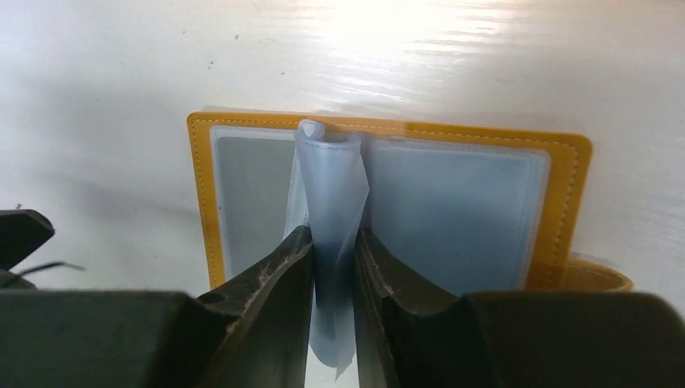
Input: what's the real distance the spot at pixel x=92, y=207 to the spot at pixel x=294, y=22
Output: around 17.6cm
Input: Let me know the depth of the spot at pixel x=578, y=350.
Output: around 3.0cm
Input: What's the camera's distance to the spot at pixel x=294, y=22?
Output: around 13.9cm
